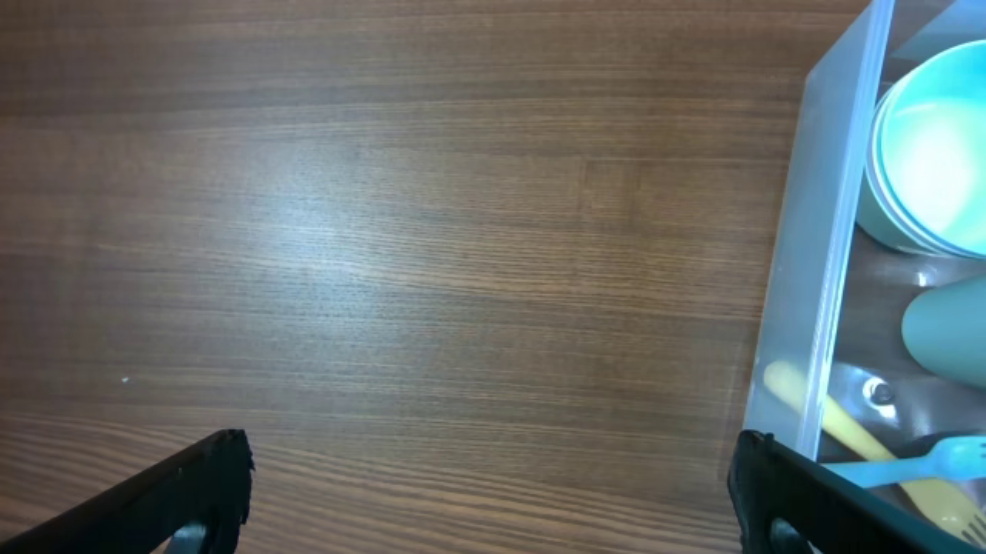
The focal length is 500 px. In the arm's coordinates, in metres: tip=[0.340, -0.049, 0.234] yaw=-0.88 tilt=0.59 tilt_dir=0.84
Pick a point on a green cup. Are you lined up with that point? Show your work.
Green cup: at (943, 330)
Spot straight below the gripper: (528, 374)
Error right in the image ≈ 0.234 m
Error up in the image ≈ 0.031 m
Image right, in the arm's axes = (cos(yaw), sin(yaw)) = (cos(-0.88), sin(-0.88)) = (0.637, -0.771)
Image up, in the arm's axes = (-sin(yaw), cos(yaw)) = (0.771, 0.637)
Move = error right · image right + error up · image up = 0.234 · (0.637, -0.771) + 0.031 · (0.771, 0.637) = (0.173, -0.161) m
New position = tip + move = (0.340, -0.049) + (0.173, -0.161) = (0.513, -0.210) m
Distance to move = √(0.173² + (-0.161)²) = 0.236 m
Lined up (within 0.02 m)? 0.236 ≥ 0.02, so no
